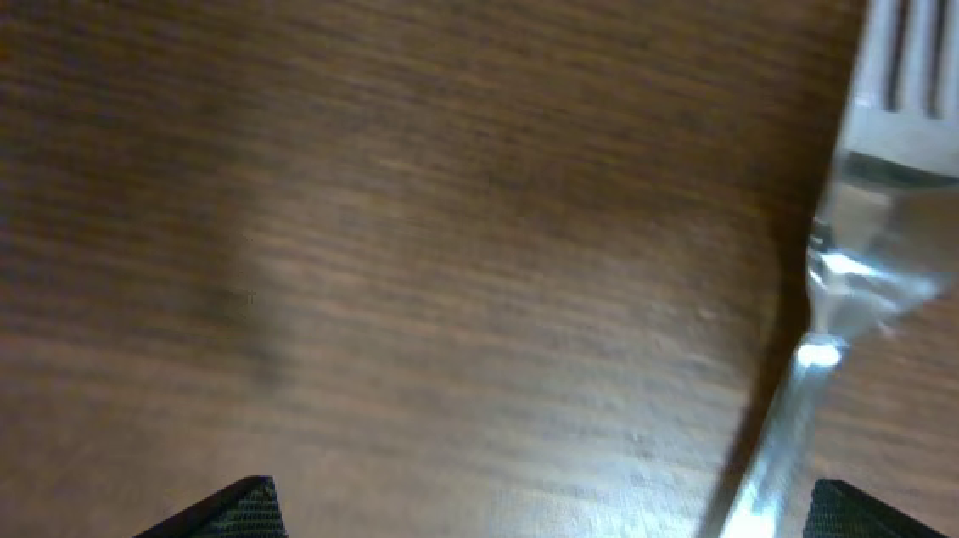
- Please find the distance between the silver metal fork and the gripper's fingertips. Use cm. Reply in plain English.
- The silver metal fork lies roughly 8.6 cm from the fingertips.
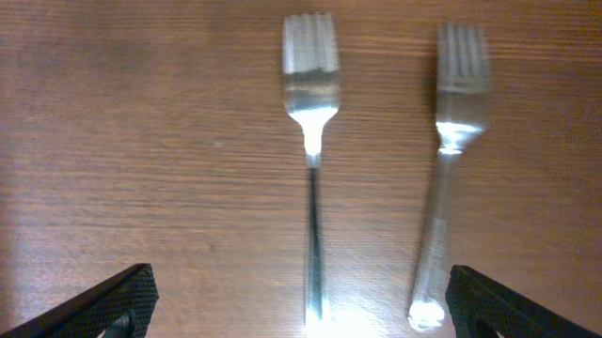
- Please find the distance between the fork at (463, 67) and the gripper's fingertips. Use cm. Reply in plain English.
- The fork at (463, 67) lies roughly 14.8 cm from the fingertips.
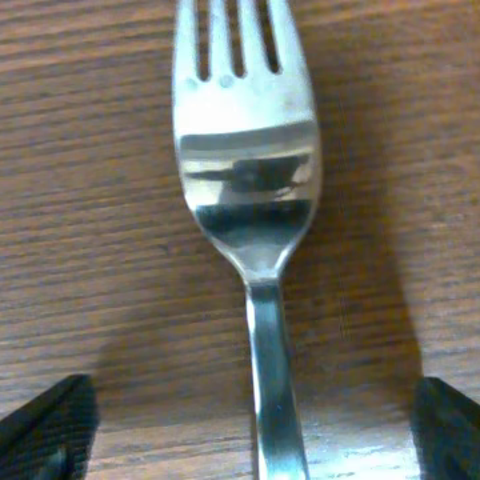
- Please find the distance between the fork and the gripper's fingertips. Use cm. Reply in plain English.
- The fork lies roughly 5.8 cm from the fingertips.
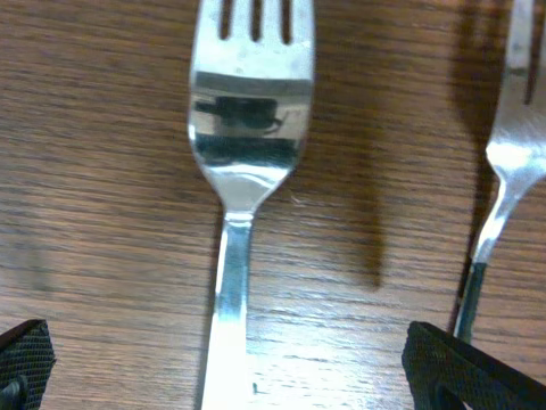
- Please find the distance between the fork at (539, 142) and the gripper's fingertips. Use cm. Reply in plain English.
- The fork at (539, 142) lies roughly 8.9 cm from the fingertips.
